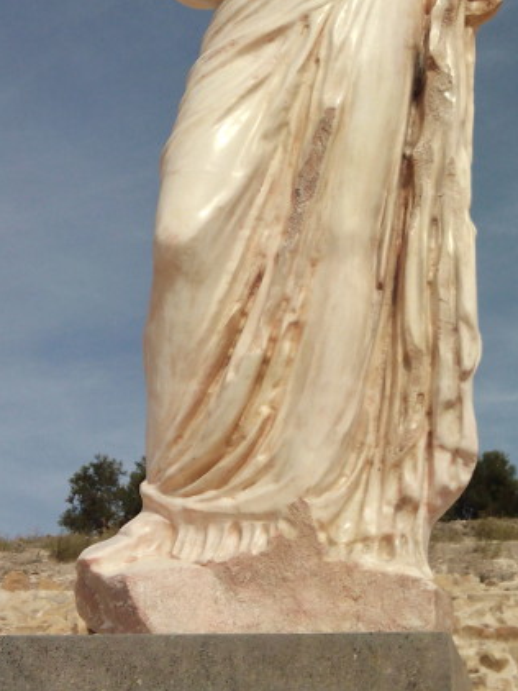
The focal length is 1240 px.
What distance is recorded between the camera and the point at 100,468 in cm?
2725

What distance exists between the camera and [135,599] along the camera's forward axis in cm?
320

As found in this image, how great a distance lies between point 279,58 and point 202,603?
168 centimetres

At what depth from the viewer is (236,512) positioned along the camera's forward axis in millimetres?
3403

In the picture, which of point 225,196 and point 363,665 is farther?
point 225,196

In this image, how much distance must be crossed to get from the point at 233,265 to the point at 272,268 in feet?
0.39

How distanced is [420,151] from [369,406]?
2.69 ft

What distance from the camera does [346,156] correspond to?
3.70m

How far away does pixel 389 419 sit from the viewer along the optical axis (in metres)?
3.68

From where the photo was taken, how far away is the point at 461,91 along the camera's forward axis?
13.0 ft

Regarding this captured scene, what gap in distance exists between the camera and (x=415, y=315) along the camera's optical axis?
146 inches

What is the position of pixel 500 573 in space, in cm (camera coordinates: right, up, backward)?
(231, -218, -1191)

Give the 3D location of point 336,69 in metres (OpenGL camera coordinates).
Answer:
(0.24, 0.85, -3.79)

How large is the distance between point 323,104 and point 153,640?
5.58 ft

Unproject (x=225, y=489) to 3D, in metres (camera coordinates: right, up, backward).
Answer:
(-0.09, -0.40, -3.47)

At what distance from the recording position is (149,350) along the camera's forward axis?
3655 mm

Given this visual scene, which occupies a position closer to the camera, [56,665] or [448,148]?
[56,665]

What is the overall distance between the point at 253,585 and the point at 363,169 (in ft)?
4.15

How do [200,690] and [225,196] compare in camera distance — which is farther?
[225,196]

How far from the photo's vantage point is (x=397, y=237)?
382 centimetres

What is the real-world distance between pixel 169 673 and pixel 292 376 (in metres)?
0.97
